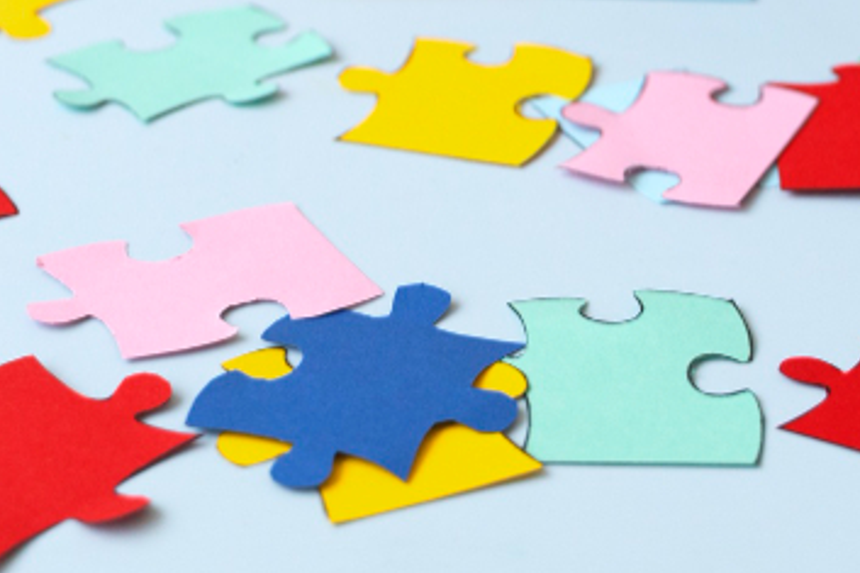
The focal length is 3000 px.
Camera-to-pink puzzle piece @ (x=203, y=281) range, in meters? Leave out the unit.
0.761
Depth estimate for the yellow puzzle piece @ (x=378, y=486), please. Measure in meters. Leave out the unit.
0.685
What's the distance to point (x=707, y=315) from the camera position, in meters? Leave out the unit.
0.746
Is distance camera to the scattered puzzle piece @ (x=8, y=466) smaller than 0.5 m? True or false?
false
What distance is point (x=705, y=281) from the camera at, in meters? Leave out the unit.
0.764
Estimate depth: point (x=439, y=98). Measure in meters. Leave out the unit.
0.861
depth from camera for point (x=28, y=230)
Measure in meters. Leave out the unit.
0.789
